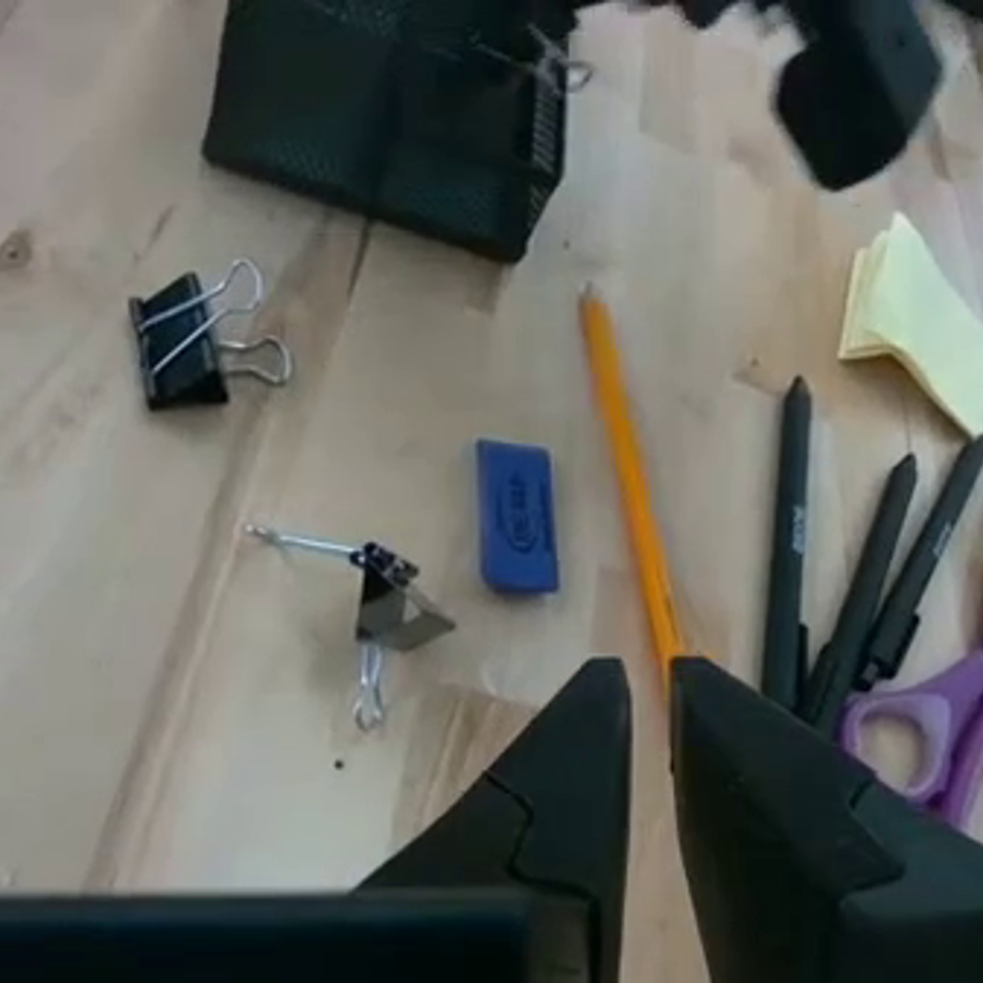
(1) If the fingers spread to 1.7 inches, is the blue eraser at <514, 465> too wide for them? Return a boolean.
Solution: false
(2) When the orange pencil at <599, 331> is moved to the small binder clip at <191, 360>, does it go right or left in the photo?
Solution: left
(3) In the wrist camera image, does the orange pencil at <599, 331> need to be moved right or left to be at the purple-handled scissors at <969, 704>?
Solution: right
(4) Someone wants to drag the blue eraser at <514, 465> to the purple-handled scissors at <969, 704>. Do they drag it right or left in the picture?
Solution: right
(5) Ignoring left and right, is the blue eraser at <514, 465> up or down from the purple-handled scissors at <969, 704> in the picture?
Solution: up
